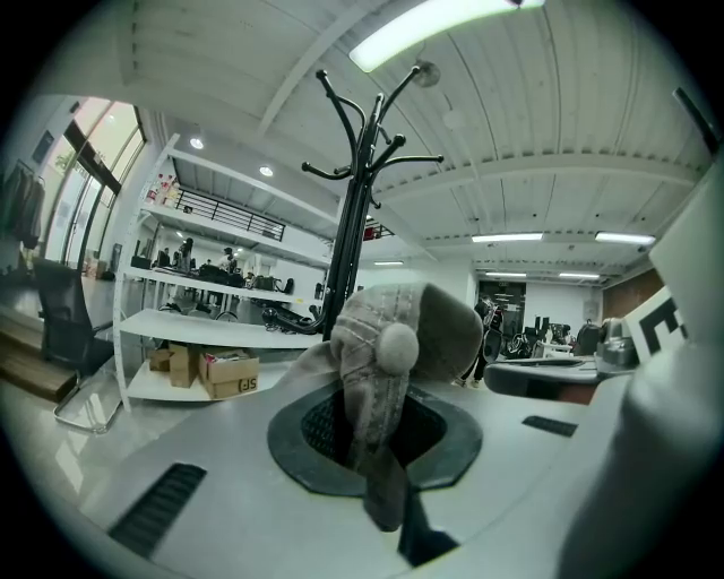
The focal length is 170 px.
So how far away from us is the spot at pixel x=274, y=350 in this picture? Round it. The camera is 1.9 metres from the spot at pixel x=274, y=350.
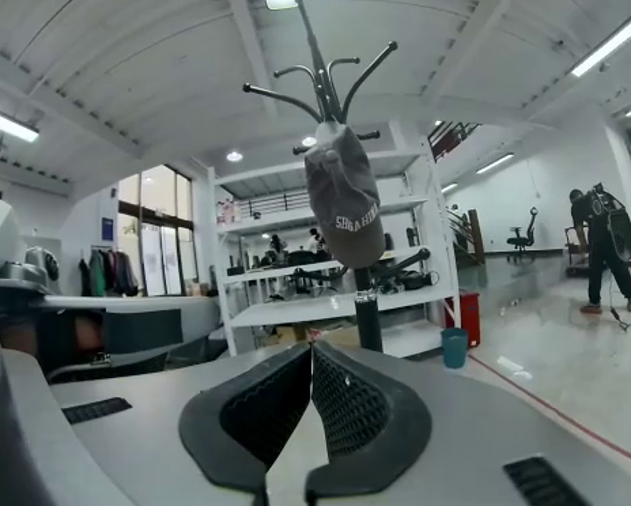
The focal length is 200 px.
So how far away from us is the spot at pixel x=331, y=399 in this picture? Round it. The camera is 0.1 metres from the spot at pixel x=331, y=399.
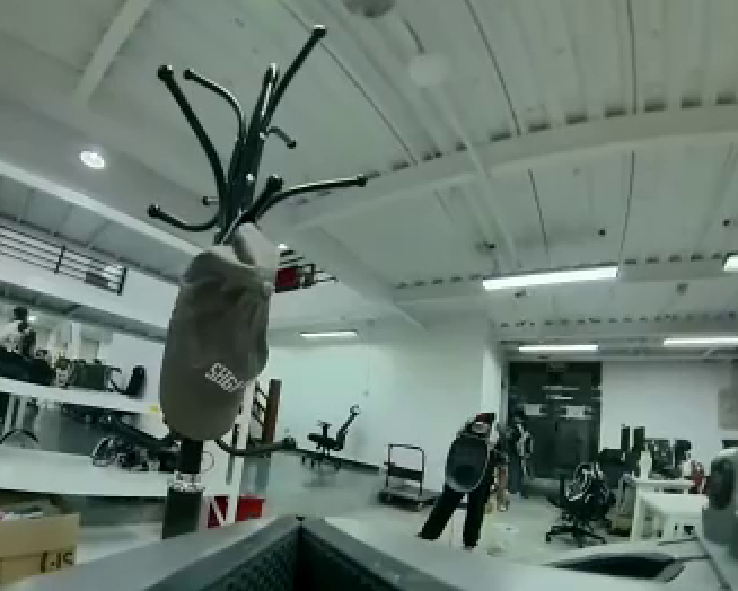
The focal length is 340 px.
So how far away from us is the spot at pixel x=269, y=422 in this picture? Round it. The camera is 4.5 metres from the spot at pixel x=269, y=422.
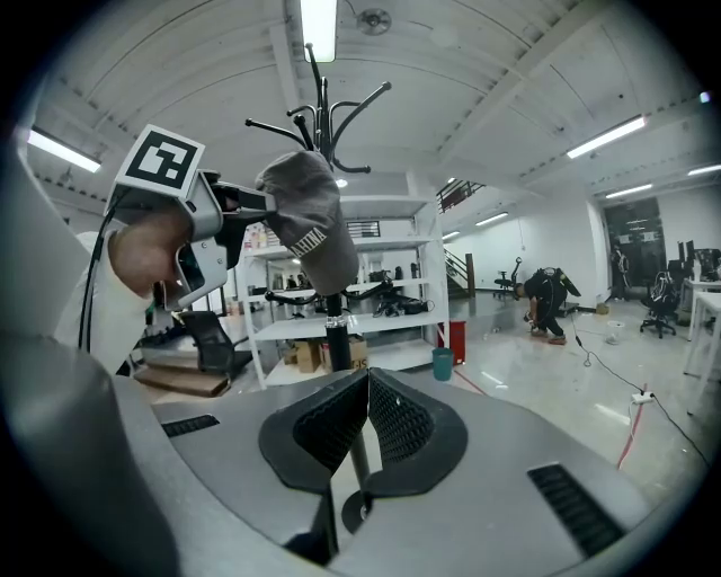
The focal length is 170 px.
So how far away from us is the spot at pixel x=506, y=293 in this picture? Round it. The camera is 3.9 metres from the spot at pixel x=506, y=293.
